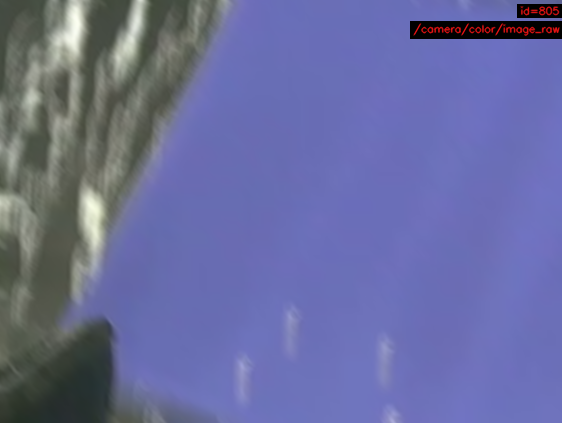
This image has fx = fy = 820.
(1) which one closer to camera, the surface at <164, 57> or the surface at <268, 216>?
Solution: the surface at <268, 216>
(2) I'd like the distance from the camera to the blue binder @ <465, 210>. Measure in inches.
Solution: 15.7 in
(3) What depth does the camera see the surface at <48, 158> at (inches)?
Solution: 23.3 in
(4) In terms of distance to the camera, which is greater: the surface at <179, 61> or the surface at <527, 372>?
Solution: the surface at <179, 61>
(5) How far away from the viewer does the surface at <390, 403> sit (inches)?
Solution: 14.9 in
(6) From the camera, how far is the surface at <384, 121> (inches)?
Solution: 17.1 in
